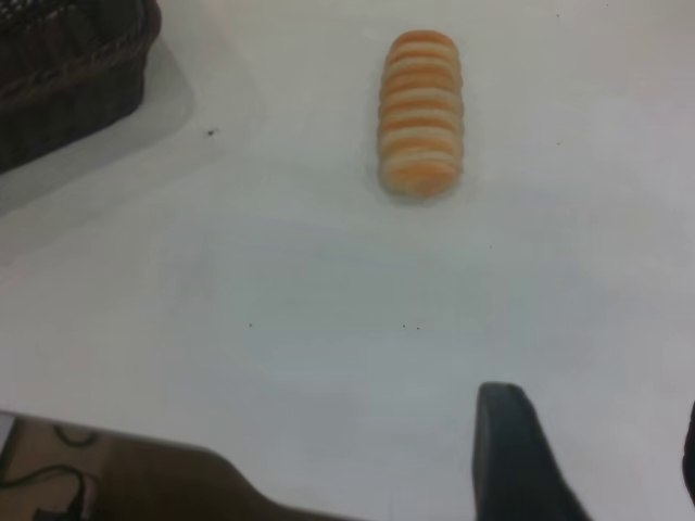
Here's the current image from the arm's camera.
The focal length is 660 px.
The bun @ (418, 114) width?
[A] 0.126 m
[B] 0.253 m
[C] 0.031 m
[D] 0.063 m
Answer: [D] 0.063 m
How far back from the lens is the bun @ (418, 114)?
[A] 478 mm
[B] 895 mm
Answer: [A] 478 mm
